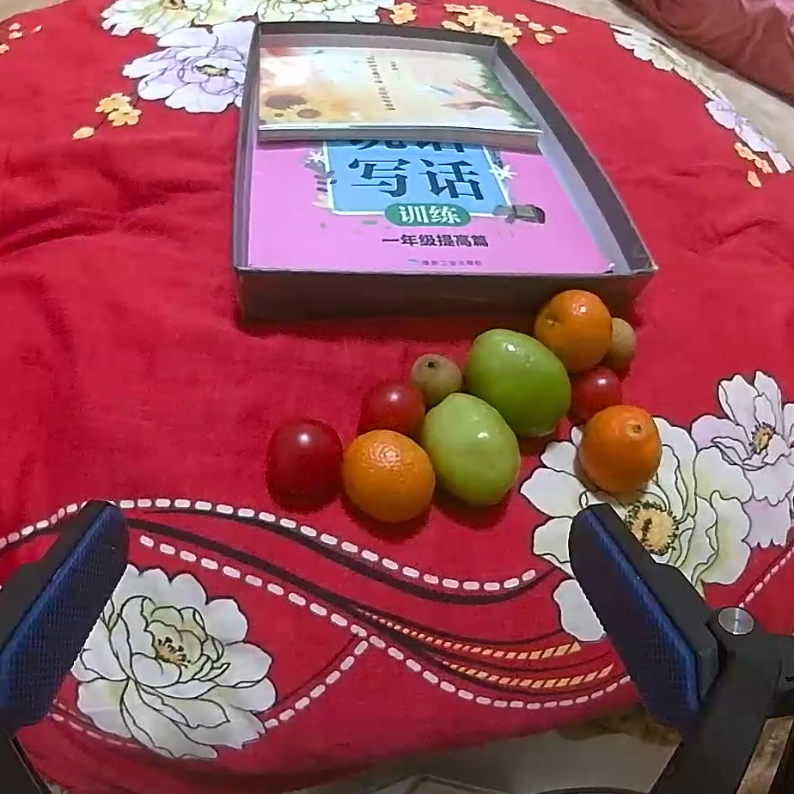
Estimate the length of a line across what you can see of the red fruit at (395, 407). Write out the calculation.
Actual size ≈ 2.8 cm
Opposite edges: (361, 405), (426, 410)
Size in the image = √((426 - 361)² + (410 - 405)²) = 65 px
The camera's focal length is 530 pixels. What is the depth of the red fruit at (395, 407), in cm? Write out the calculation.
Distance = focal length · actual size / size in the image = 530 · 2.8 / 65 = 22.8 cm
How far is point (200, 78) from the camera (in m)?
0.37
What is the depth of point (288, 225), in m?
0.29
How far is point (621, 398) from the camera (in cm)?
24.4
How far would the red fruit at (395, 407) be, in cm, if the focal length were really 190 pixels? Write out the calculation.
Distance = focal length · actual size / size in the image = 190 · 2.8 / 65 = 8.2 cm
